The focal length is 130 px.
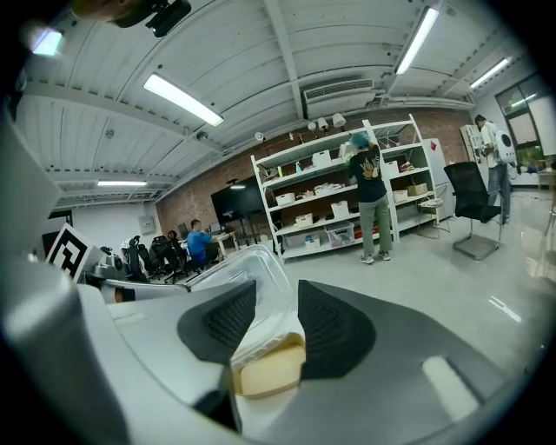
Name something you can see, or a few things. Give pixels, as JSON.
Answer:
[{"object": "container", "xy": [259, 291]}]

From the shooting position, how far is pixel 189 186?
348.1 centimetres

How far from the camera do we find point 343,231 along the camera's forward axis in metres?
1.833

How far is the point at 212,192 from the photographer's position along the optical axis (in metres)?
3.257

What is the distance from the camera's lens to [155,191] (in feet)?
11.927

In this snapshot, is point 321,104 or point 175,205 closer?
point 321,104

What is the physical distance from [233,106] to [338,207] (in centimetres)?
249.2

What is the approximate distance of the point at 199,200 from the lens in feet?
11.200

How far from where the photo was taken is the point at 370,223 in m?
1.458

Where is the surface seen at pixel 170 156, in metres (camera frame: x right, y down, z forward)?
(-2.550, -1.447, 2.499)

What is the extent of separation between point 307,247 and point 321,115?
2654 millimetres

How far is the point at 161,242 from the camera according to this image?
2.416 m

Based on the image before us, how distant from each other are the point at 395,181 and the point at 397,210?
0.599 m

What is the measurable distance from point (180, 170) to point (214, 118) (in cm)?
265.0

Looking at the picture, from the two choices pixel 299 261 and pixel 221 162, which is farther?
pixel 221 162

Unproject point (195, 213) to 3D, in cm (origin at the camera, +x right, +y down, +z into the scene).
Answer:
(-239.7, -7.7, 351.1)

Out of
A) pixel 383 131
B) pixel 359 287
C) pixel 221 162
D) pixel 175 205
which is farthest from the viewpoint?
pixel 175 205

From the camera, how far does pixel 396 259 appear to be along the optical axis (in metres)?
1.301
